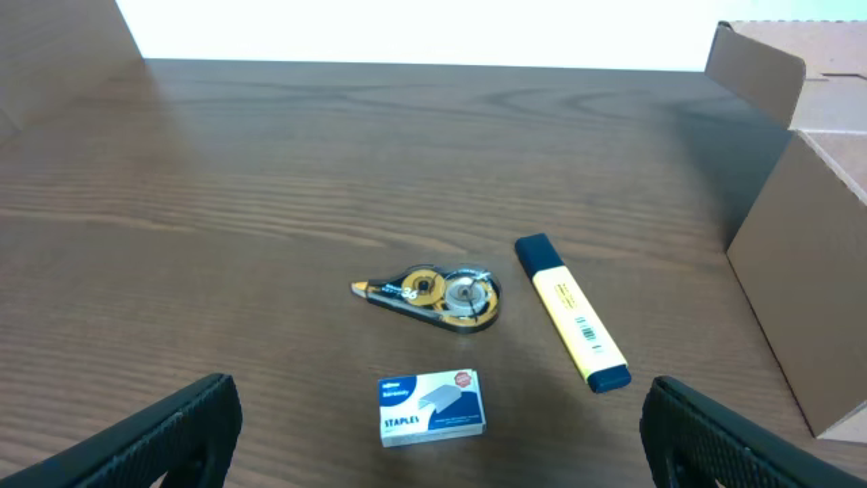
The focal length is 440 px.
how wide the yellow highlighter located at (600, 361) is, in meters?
0.024 meters
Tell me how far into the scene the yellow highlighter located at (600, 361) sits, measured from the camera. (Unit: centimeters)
24.0 centimeters
